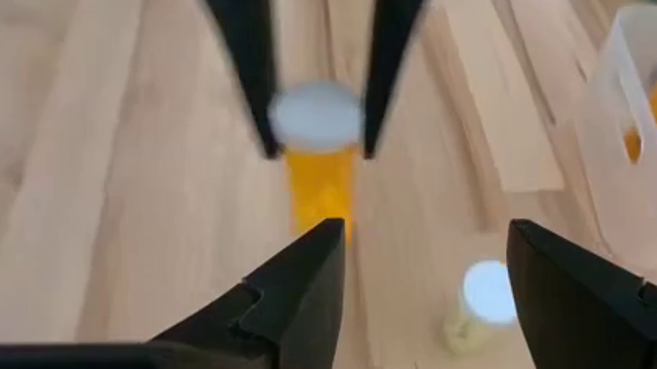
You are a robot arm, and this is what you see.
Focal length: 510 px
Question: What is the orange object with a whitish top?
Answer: A small capped bottle

Question: Depth of the spot at [575, 300] from the viewer? Use mm. Return JSON.
Answer: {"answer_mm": 74}

Question: Tell me the distance from the viewpoint to the spot at [311, 310]. Use mm. Return JSON.
Answer: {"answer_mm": 76}

Question: Which is the closer of the two, the spot at [626, 172] or the spot at [325, 233]? Return JSON.
Answer: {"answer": "spot at [325, 233]"}

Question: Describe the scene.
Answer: A black gripper is over a light wooden surface, with a blurry orange bottle with a whitish cap near the tips of two dark prongs. Another small bottle with a white cap stands near the lower right, partly behind a gripper finger. A translucent white container with something orange inside is at the right edge.

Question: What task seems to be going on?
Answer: Handling small capped bottles

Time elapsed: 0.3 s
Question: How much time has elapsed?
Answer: 0.3 s

Question: Does the orange medicine bottle near [319, 186] fall at a range of less than 400 mm from the camera? Return JSON.
Answer: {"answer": true}

